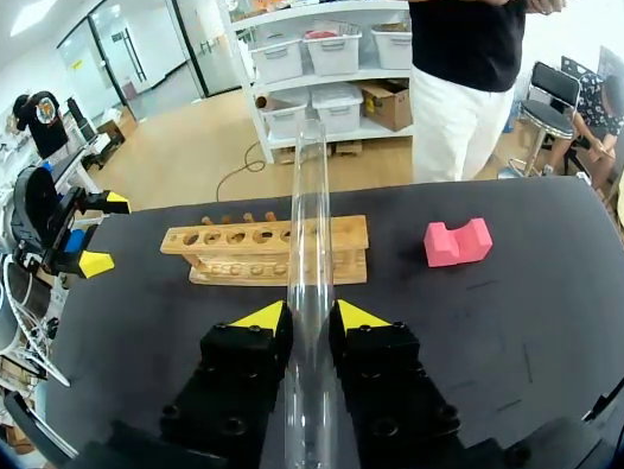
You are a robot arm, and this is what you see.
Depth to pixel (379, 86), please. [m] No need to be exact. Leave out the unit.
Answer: 1.3
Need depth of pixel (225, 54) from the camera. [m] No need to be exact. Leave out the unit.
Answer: 2.5
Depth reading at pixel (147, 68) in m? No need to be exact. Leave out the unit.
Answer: 2.8
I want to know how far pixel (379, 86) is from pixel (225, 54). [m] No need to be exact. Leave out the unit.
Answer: 2.4
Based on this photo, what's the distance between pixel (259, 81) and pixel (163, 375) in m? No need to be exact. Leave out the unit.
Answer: 1.5
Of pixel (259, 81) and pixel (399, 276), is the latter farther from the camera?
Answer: No.
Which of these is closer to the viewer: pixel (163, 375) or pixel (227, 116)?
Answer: pixel (163, 375)
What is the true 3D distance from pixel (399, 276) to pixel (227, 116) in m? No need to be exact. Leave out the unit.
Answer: 2.7
